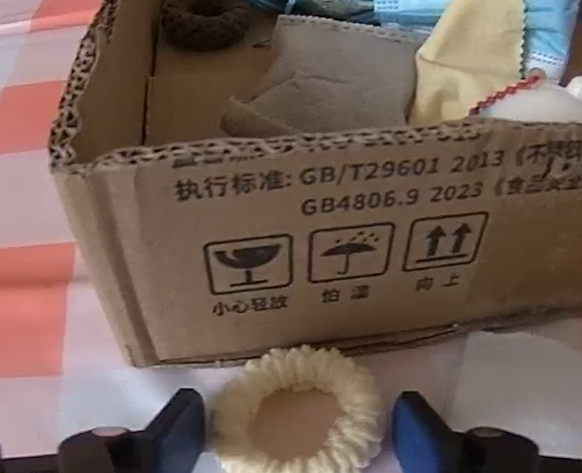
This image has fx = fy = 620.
Query: In the actual world, the spot at pixel <551, 175> is how far from the box at <472, 233>?
Result: approximately 2.4 cm
Query: In the actual world, the spot at pixel <83, 91> is how far from the cream scrunchie at <297, 420>?
Result: approximately 9.5 cm
Query: In the actual world, the spot at pixel <70, 121> is how far from the spot at pixel <360, 448>?
Result: approximately 10.2 cm
Query: In the actual world, the spot at pixel <275, 387> is how far from the spot at pixel <224, 168>?
Result: approximately 6.4 cm
Query: How far does the cream scrunchie at <297, 420> lie from the point of view of this shot?
Result: approximately 14.9 cm
Query: Estimate depth: the box at <472, 233>.
Result: approximately 14.4 cm
Query: From where this photo was taken, how far away is the spot at pixel <224, 168>?
Result: approximately 11.8 cm
Query: What's the range from the camera to the spot at pixel <551, 175>?
Result: approximately 13.4 cm
